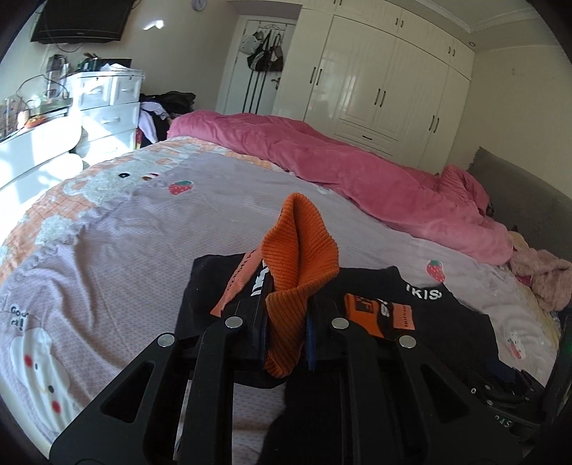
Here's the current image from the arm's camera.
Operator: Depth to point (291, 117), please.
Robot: Approximately 241.1 cm.
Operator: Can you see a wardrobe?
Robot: Yes.
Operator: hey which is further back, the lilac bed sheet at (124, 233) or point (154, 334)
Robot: The lilac bed sheet at (124, 233).
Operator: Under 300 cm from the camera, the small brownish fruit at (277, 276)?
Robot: This image doesn't seem to have a small brownish fruit in it.
